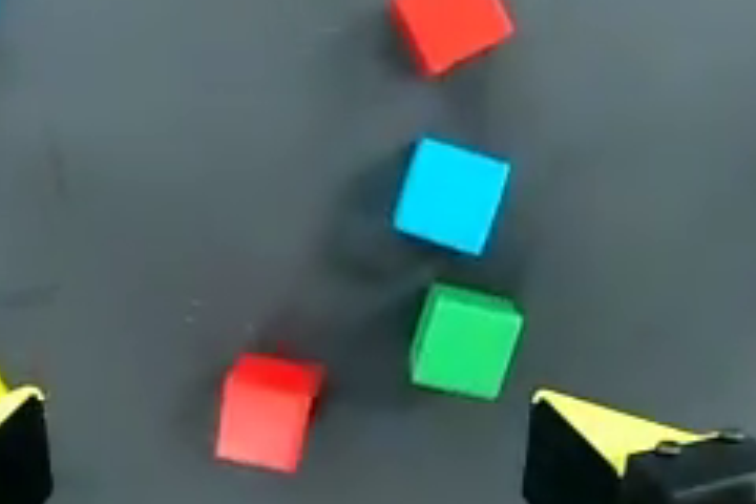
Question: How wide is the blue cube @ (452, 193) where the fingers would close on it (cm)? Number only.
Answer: 3.2

